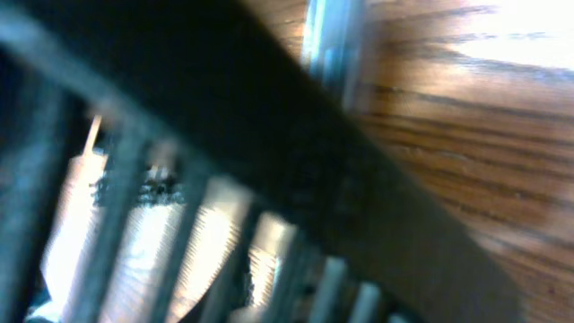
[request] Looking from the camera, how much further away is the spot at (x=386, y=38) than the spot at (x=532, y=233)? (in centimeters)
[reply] 2.2
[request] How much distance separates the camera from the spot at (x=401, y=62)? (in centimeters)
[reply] 9.6
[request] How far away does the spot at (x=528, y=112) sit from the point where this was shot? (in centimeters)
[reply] 7.6
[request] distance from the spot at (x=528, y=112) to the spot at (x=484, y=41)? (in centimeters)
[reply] 2.3
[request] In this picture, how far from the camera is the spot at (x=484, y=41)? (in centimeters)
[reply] 8.1
